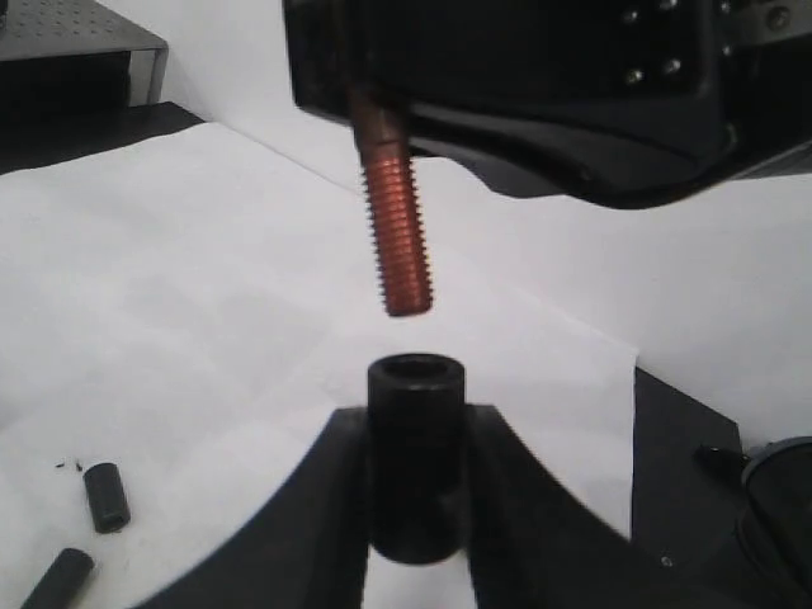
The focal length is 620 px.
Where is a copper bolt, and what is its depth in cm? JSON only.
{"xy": [395, 230], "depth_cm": 10.3}
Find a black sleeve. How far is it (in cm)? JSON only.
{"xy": [416, 473], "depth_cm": 10.4}
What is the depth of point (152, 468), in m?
0.372
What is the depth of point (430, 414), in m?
0.103
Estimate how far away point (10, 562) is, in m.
0.302
